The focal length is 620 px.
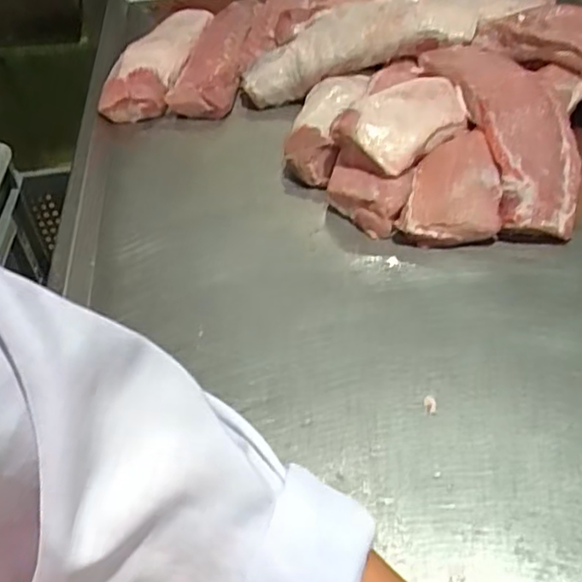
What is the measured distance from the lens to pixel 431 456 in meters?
0.605

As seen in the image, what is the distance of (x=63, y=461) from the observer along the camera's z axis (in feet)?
0.886

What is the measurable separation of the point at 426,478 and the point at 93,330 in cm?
39.7

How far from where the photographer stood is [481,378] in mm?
673

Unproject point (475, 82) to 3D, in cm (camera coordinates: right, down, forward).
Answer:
(28.7, -32.4, 97.1)

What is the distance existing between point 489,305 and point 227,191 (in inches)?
17.33

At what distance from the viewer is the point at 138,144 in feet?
3.638

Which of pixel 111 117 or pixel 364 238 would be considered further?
pixel 111 117

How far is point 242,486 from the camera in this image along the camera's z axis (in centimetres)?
30.5

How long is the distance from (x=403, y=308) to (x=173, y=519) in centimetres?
51.5

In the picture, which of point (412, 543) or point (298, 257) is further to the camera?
point (298, 257)

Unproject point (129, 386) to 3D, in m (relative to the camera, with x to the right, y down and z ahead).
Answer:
(-0.077, 0.046, 0.296)

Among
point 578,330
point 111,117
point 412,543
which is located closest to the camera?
point 412,543

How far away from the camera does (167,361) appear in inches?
12.71

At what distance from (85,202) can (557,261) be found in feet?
2.306

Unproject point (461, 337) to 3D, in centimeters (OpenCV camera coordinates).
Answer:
(19.8, 5.3, 71.9)

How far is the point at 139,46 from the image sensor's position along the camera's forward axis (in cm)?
127.2

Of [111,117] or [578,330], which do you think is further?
[111,117]

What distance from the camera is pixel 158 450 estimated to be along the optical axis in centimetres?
29.3

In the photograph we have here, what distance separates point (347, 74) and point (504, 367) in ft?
2.376

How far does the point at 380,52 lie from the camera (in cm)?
117.0

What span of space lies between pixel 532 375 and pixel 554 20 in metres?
0.705

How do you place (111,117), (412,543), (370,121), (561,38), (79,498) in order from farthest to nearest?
(111,117), (561,38), (370,121), (412,543), (79,498)
